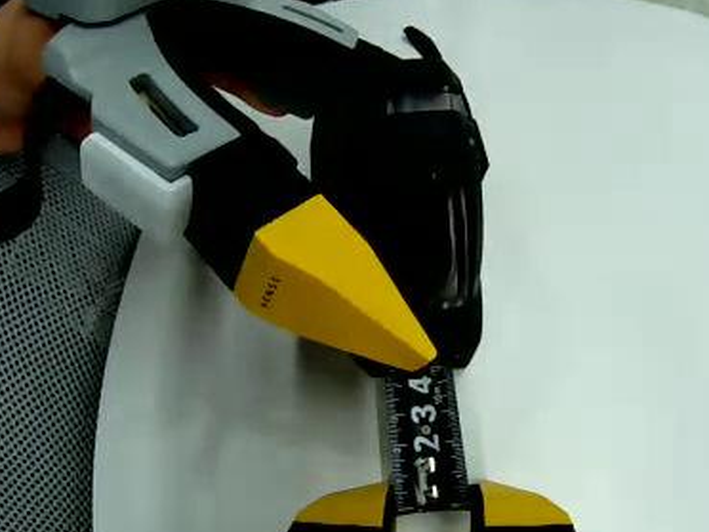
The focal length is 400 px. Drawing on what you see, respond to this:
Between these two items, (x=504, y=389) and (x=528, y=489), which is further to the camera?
(x=504, y=389)

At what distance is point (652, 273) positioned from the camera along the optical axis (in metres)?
0.144

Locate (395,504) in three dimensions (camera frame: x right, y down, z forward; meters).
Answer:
(0.009, 0.065, 0.097)

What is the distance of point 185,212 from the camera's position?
89 millimetres

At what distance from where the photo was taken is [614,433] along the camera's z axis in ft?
0.382

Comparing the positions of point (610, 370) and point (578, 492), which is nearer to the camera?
point (578, 492)

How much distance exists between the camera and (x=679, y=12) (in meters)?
0.294

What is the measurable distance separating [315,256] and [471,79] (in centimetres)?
22.2

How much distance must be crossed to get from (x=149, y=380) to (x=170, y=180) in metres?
0.127

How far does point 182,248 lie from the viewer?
21.2 centimetres

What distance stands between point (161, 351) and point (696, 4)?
3.411 metres

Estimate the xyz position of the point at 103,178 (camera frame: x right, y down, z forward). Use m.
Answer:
(-0.062, -0.021, 0.083)

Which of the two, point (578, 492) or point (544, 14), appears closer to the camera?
point (578, 492)

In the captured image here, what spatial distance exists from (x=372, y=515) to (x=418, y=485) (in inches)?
1.09

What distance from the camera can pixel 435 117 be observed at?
0.355 feet

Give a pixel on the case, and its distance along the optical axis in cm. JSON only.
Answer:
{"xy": [433, 189], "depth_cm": 10.5}

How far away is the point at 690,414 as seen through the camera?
0.357ft

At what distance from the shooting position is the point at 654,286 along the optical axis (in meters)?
0.141
